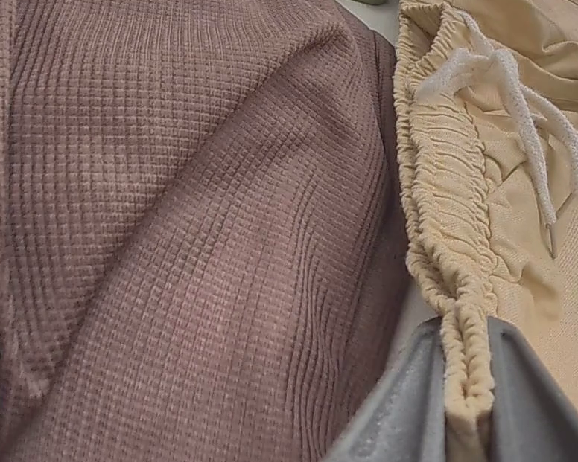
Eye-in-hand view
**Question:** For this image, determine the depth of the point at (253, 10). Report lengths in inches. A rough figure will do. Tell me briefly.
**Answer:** In camera coordinates, the point at (253, 10) has a depth of 5 in.

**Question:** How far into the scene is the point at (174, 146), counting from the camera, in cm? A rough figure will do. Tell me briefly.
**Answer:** The z-distance from the camera to the point at (174, 146) is 11 cm.

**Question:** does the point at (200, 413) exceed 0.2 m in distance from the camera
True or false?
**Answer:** False.

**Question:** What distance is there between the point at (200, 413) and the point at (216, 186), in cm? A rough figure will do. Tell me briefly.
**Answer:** The distance from the point at (200, 413) to the point at (216, 186) is 6 cm.

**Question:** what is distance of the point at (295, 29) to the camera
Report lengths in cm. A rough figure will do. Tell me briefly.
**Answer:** The estimated depth of the point at (295, 29) from the camera is 13 cm.

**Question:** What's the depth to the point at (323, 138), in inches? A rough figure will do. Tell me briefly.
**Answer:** From the lens, the point at (323, 138) is about 5 in away.

